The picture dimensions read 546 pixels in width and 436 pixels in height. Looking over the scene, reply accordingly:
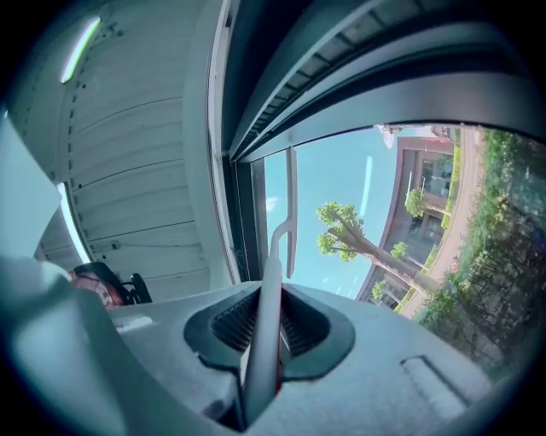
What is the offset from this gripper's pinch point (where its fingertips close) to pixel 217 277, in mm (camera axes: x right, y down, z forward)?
(-441, 404, 833)

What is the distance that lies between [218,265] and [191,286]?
0.975 m

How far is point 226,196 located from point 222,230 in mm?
126

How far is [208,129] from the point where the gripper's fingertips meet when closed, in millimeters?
456

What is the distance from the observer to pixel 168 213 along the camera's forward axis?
1172 millimetres

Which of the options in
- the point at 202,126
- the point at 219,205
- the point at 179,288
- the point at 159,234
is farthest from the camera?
the point at 179,288

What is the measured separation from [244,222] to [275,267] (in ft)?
1.267

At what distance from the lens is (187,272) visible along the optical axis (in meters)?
1.455

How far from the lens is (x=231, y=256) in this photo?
0.522m

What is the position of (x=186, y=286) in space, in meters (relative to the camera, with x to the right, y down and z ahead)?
(-1.238, 0.941, 1.507)

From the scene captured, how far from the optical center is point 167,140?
94.8 centimetres

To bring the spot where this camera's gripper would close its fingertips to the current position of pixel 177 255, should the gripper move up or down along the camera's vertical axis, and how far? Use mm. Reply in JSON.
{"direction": "down", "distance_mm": 387}

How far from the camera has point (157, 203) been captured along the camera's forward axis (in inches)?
43.01

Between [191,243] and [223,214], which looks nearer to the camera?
[223,214]

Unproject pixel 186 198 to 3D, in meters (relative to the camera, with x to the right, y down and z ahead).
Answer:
(-0.927, -0.224, 1.210)

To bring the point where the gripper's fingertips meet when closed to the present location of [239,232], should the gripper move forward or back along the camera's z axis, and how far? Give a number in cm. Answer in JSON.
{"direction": "forward", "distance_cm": 38.3}

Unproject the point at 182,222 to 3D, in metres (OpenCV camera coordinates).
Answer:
(-1.019, 0.030, 1.262)

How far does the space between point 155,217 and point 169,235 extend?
0.253 meters

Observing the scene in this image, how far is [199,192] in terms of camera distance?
1100 millimetres

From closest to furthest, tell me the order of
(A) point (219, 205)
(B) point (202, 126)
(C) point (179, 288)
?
(A) point (219, 205) < (B) point (202, 126) < (C) point (179, 288)

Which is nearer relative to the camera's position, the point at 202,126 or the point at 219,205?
the point at 219,205

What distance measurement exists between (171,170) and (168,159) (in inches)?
4.69

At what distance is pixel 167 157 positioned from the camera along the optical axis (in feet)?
3.291

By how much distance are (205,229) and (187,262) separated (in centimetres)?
62.5

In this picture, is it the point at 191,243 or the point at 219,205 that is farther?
the point at 191,243

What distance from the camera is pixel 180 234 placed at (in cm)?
129.2

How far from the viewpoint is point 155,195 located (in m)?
1.063
